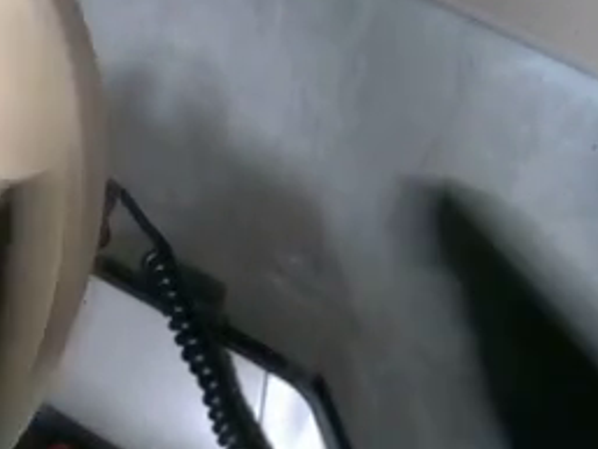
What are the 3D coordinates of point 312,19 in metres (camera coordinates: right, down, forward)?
(0.009, -0.173, 0.656)

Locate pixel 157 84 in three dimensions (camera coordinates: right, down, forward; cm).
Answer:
(-12.6, -12.4, 66.6)

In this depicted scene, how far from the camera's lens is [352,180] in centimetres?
65.5

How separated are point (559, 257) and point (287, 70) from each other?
0.867 ft

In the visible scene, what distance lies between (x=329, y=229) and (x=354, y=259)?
0.033 metres

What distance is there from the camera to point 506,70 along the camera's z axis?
64.5 cm

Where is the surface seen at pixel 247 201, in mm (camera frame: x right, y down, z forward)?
(-46, -20, 662)

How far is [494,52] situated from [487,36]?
1.4 centimetres

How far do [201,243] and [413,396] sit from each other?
0.711 feet

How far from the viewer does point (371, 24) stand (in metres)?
0.652

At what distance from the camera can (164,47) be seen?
0.665m

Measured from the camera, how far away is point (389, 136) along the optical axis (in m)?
0.653

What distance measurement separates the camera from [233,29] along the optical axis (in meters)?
0.661

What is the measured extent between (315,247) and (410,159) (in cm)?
10.7

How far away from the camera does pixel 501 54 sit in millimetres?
646

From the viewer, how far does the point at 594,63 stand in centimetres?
52.7

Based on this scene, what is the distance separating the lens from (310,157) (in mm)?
658
